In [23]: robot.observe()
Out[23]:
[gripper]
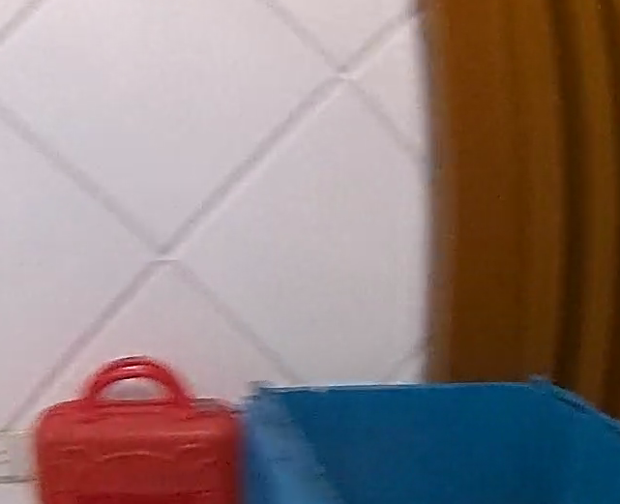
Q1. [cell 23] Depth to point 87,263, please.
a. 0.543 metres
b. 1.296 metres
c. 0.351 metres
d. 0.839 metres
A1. d

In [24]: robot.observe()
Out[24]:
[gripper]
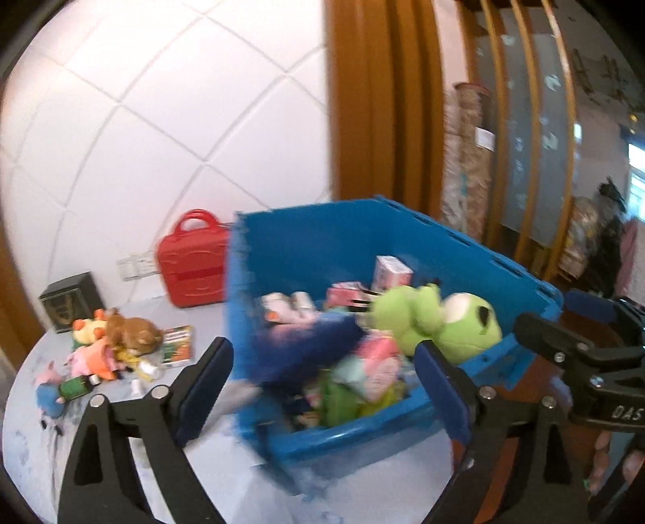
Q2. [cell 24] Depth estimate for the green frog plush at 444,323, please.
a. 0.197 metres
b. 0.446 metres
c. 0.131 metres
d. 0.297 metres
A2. d

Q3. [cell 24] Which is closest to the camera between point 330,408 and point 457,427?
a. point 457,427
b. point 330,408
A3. a

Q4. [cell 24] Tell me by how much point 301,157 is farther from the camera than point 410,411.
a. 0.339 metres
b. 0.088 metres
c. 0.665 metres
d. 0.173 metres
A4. c

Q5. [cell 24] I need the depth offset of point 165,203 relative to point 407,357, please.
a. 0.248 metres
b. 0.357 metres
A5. b

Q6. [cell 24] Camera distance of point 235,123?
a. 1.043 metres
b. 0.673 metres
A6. b

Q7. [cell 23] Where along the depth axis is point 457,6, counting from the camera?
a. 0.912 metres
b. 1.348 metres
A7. a

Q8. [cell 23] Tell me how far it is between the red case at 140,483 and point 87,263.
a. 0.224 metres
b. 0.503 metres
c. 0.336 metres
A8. c

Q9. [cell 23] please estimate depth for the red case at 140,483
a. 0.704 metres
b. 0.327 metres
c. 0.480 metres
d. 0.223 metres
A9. a

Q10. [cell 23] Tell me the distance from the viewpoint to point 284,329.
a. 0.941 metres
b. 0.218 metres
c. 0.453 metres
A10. a

